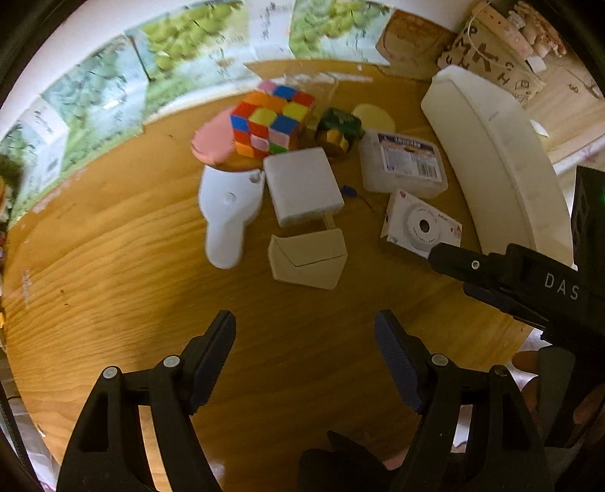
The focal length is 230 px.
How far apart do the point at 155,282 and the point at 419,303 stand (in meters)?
0.250

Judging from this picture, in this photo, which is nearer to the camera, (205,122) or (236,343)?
(236,343)

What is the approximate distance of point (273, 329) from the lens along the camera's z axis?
185mm

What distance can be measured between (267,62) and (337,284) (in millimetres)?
300

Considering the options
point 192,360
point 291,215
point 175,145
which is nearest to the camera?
point 192,360

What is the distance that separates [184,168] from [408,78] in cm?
35.9

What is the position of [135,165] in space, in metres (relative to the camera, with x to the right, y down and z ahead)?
(-0.180, -0.094, 0.188)

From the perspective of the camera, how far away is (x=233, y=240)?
0.175 m

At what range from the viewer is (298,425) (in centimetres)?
17.2

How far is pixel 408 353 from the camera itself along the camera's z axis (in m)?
0.079

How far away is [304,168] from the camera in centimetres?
18.0

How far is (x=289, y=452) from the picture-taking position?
0.539 ft

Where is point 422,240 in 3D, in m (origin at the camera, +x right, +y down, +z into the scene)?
(0.109, -0.012, 0.191)

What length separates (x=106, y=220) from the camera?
0.175 m

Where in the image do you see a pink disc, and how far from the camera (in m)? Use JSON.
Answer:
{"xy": [212, 142], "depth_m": 0.187}

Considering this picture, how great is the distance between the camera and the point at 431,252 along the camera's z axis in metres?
0.134

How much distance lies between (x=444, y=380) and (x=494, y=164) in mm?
236

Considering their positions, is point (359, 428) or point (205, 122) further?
point (205, 122)
